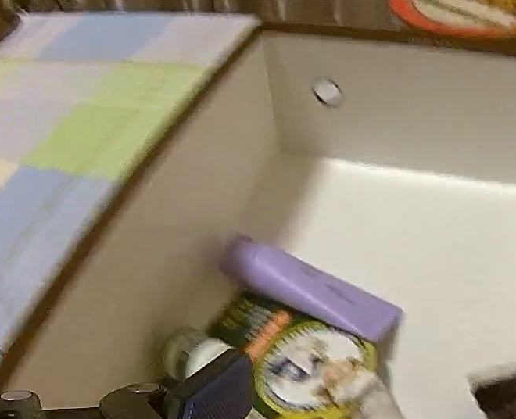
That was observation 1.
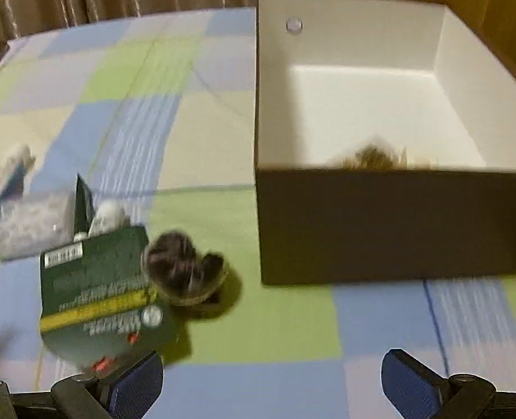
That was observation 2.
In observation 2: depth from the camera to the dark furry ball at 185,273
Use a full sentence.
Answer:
The depth of the dark furry ball at 185,273 is 28.0 cm.
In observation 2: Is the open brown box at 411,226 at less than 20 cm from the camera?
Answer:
Nope.
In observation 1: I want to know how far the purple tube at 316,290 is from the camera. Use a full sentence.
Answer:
The purple tube at 316,290 lies at roughly 33.0 cm from the camera.
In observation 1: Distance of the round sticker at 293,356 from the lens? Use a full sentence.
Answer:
The round sticker at 293,356 has a depth from the camera of 31.2 cm.
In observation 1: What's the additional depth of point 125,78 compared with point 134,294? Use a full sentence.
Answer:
The front-to-back separation from point 134,294 back to point 125,78 is 30.3 cm.
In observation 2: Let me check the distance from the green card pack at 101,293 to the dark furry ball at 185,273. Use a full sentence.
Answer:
The direct distance between the green card pack at 101,293 and the dark furry ball at 185,273 works out to 6.1 cm.
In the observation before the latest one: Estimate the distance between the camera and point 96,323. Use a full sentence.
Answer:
The distance between the lens and point 96,323 is 26.4 cm.
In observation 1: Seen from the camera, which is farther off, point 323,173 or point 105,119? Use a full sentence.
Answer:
Of point 323,173 and point 105,119, the more distant from the viewpoint is point 105,119.
